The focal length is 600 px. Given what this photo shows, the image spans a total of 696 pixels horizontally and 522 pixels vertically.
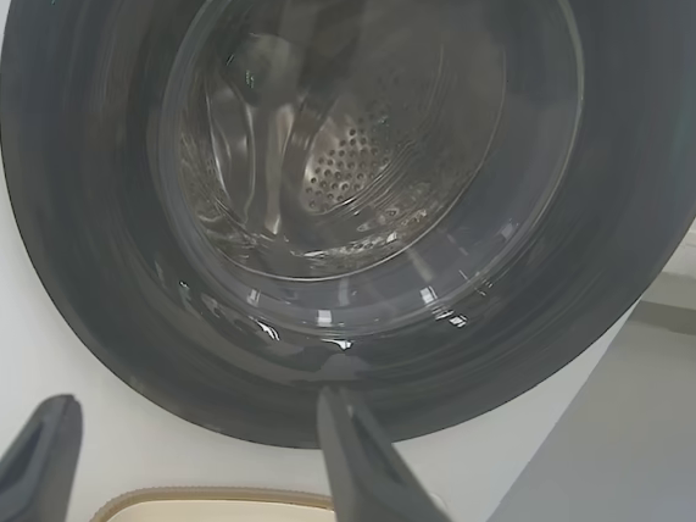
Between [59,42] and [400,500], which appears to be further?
[59,42]

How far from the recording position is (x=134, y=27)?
0.328 m

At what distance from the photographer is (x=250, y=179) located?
0.456m

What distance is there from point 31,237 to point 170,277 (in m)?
0.099

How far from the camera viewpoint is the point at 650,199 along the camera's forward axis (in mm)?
472

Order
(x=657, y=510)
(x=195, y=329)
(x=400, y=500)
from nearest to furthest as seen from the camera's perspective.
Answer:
1. (x=400, y=500)
2. (x=195, y=329)
3. (x=657, y=510)

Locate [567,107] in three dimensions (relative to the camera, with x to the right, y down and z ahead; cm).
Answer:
(14.5, -10.2, 45.1)

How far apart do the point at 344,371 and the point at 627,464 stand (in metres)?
0.773

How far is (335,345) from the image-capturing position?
48.4cm

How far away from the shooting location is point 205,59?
1.254 ft

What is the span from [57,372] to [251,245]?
183 millimetres

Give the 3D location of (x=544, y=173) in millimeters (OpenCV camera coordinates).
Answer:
(139, -61, 477)

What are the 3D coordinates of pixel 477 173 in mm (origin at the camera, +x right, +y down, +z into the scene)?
(97, -66, 500)

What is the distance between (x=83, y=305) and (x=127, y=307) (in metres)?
0.030

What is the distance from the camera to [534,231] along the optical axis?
0.490m

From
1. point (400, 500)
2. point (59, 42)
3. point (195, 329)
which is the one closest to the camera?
point (400, 500)

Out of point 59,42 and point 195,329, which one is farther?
point 195,329

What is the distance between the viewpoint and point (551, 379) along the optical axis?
602 mm

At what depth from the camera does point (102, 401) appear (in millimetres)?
455

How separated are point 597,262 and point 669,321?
126.1 centimetres

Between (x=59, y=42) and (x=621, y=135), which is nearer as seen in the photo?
(x=59, y=42)

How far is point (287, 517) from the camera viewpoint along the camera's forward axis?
0.554 meters

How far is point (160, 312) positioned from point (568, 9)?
327mm
